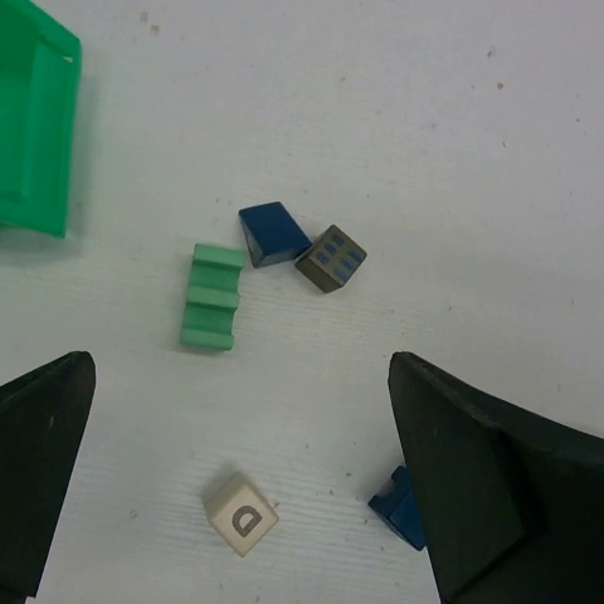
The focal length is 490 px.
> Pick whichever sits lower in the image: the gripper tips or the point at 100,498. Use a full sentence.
The point at 100,498 is lower in the image.
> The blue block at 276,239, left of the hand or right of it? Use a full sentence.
For alignment with the blue block at 276,239, the direction of travel is right.
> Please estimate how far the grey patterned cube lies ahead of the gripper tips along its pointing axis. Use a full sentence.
To be level with the grey patterned cube, the gripper must still advance 0.139 metres.
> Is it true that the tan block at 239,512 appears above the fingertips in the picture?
No.
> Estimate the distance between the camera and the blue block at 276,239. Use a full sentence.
The blue block at 276,239 has a depth from the camera of 0.300 metres.
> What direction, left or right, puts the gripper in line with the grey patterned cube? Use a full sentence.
Aligning the TCP with the grey patterned cube requires a shift to the right.
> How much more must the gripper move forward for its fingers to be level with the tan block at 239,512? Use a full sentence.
The gripper's remaining advance to be level with the tan block at 239,512 is 0.015 metres.
